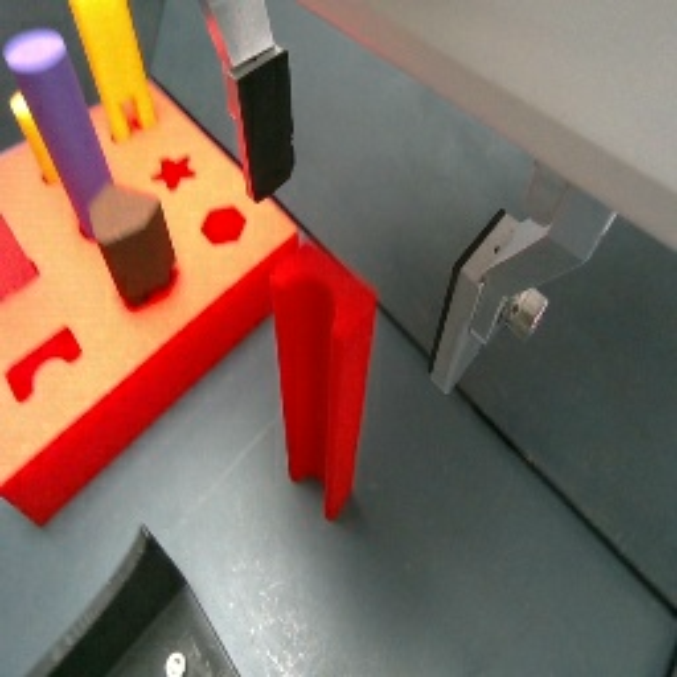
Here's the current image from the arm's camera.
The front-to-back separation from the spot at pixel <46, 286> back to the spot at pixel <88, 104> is 187 mm.
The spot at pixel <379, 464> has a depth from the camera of 292 mm.
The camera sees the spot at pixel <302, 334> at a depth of 189 mm.
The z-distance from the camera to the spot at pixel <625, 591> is 257 mm.
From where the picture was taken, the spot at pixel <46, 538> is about 263 mm away.
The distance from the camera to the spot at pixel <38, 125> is 258 mm.
